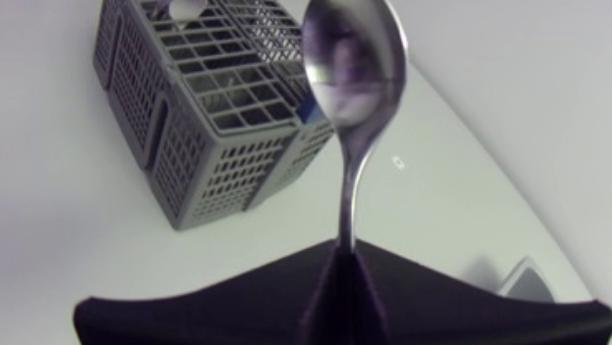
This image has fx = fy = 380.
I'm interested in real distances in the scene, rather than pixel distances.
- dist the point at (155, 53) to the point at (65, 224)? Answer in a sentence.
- That's roughly 142 mm.
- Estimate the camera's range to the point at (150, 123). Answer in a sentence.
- It's about 258 mm away.
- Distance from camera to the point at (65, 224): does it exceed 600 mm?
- No.
